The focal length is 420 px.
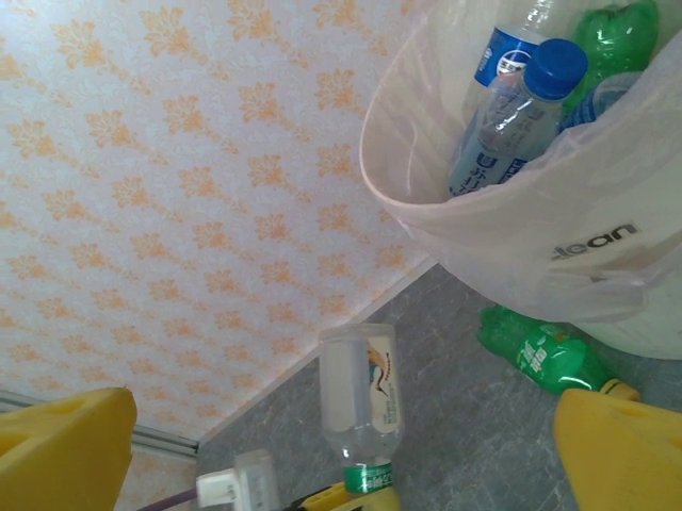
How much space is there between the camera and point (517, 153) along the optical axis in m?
0.290

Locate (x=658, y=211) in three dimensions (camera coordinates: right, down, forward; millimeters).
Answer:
(147, -19, 194)

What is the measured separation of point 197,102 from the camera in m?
0.501

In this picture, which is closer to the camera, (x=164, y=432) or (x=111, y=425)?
(x=111, y=425)

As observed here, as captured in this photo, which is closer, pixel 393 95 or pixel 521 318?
pixel 393 95

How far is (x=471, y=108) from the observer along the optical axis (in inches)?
15.91

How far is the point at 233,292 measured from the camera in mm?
707

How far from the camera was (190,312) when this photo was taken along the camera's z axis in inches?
28.58

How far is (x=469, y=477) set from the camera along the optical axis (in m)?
0.450

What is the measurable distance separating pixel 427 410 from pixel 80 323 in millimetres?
598

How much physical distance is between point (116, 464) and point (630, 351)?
1.429ft

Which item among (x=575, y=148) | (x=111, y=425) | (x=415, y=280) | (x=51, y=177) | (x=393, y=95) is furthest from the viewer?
(x=415, y=280)

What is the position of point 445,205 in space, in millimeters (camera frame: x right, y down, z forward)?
(52, -24, 215)

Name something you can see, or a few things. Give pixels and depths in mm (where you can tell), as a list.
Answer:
- purple cable (173, 500)
- bin (554, 228): 207 mm

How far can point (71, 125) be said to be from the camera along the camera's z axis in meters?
0.501

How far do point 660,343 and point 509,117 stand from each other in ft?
0.742

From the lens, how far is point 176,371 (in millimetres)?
827
